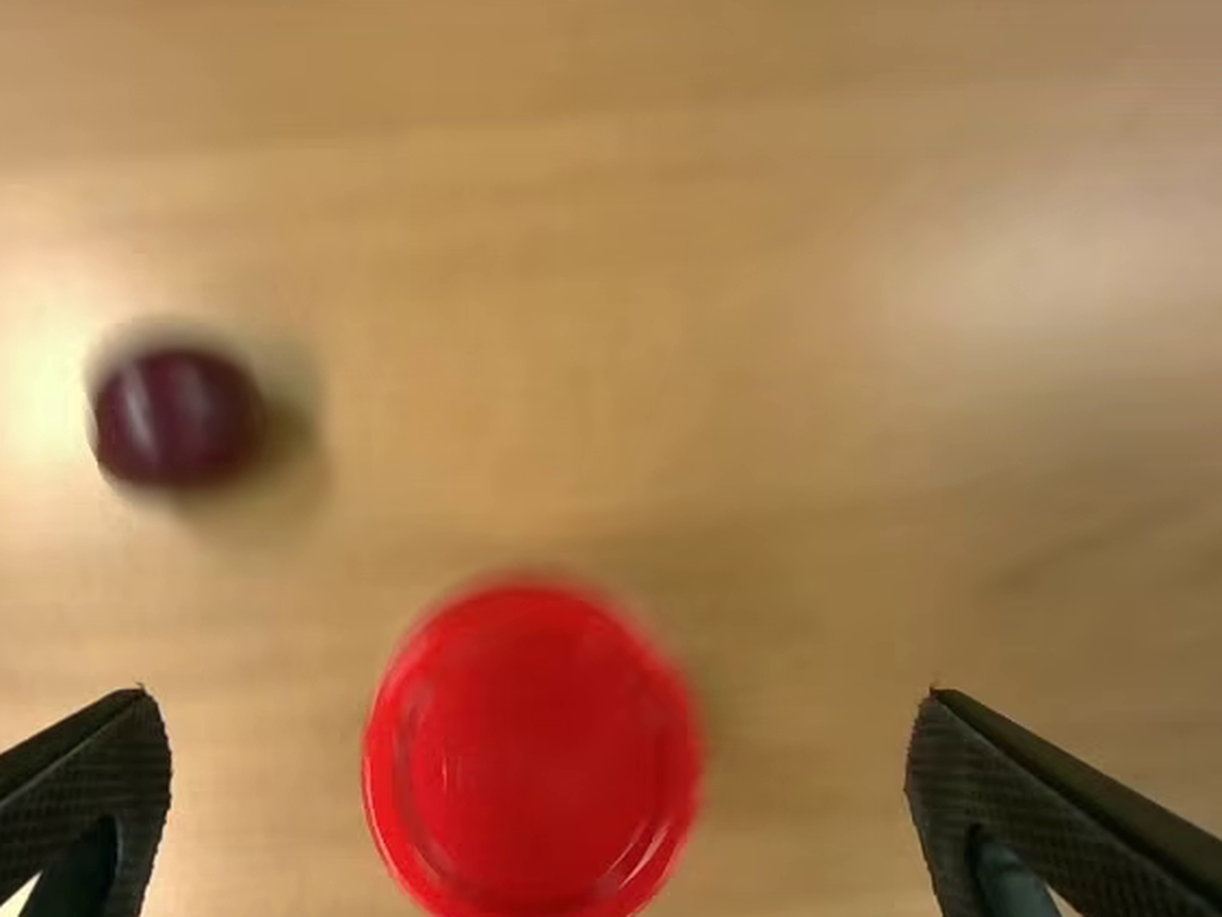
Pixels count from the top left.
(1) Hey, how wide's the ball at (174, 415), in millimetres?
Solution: 48 mm
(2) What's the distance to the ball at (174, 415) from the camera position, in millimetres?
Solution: 249 mm
